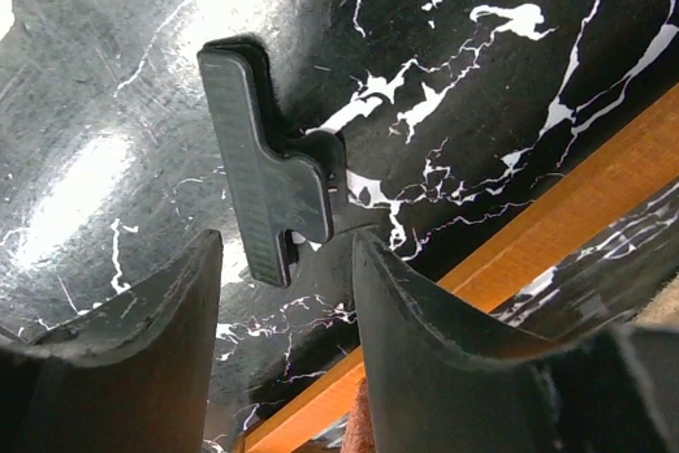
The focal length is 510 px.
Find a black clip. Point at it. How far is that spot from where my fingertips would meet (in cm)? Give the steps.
Where the fingertips would meet: at (289, 243), depth ≈ 14.9 cm
Black clip: at (285, 181), depth ≈ 17.4 cm
Forward = object depth - fingertip depth = 17.4 - 14.9 = 2.5 cm
Right of the fingertips ≈ -0.2 cm
Down from the fingertips ≈ -1.8 cm
Straight-line distance = √(forward² + right² + down²) = √(2.5² + (-0.2)² + (-1.8)²) = 3.1 cm
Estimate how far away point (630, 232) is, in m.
0.175
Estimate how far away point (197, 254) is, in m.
0.121
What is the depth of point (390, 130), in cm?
17.4
